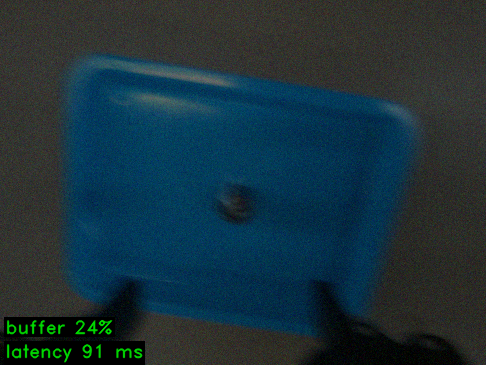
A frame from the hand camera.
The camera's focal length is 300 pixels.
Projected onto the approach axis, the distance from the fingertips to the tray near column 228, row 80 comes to 11.5 centimetres.
